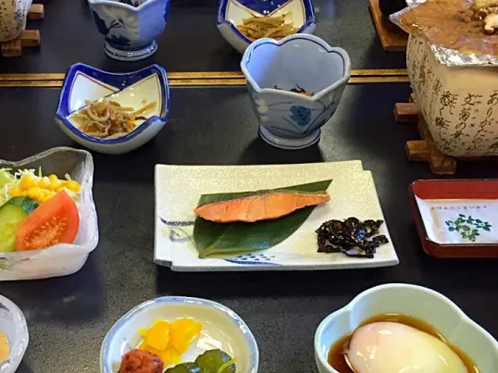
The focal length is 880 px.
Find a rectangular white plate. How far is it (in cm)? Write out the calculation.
Position in the image: (262, 177)
Edges: (155, 214), (382, 216)
Size in pixels = √((382 − 155)² + (216 − 214)²) = 227 px
Physical size ≈ 17.5 cm
Distance from the camera = focal length × physical size / size in pixels = 880 × 17.5 / 227 = 67.8 cm
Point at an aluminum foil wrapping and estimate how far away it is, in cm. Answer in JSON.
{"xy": [494, 53], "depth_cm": 65.4}
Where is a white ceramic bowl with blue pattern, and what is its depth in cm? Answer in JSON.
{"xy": [428, 315], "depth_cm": 59.1}
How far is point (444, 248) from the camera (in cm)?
64.2
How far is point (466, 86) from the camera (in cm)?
66.1
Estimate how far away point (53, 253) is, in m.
0.608
